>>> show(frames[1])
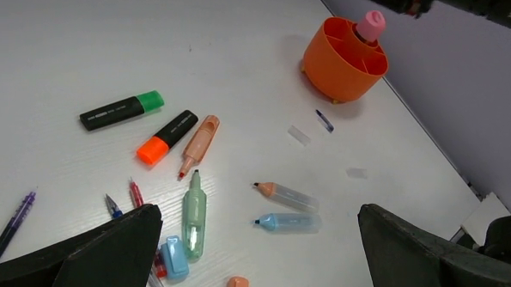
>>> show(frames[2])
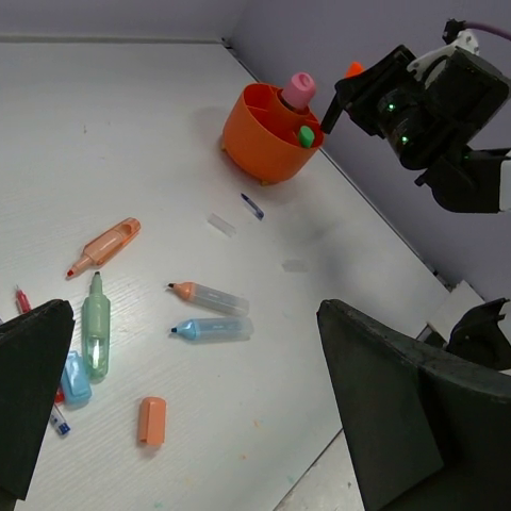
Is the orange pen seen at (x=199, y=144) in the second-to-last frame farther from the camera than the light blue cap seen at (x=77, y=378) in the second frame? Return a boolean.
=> True
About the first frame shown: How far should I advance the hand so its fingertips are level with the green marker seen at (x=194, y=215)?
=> Approx. 0.129 m
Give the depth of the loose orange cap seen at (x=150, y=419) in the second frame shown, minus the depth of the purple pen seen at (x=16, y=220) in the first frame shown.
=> 0.061 m
